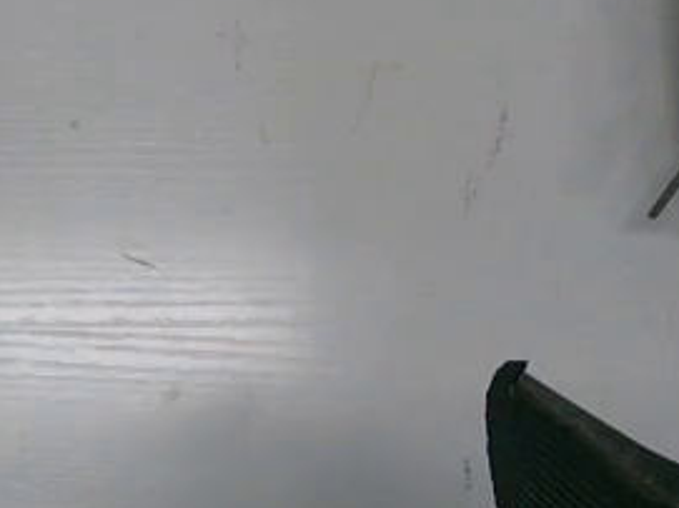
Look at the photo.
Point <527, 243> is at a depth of 388 millimetres.
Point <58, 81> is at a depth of 377 millimetres.
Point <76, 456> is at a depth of 356 millimetres.
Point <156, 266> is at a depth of 370 millimetres.
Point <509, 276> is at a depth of 386 millimetres.
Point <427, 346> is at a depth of 378 millimetres.
